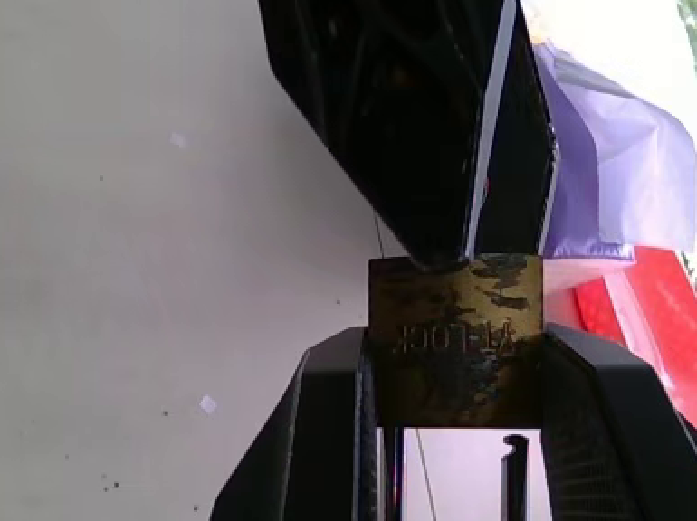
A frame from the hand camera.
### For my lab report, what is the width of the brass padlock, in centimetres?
2.2 cm

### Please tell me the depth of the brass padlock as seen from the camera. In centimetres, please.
9.4 cm

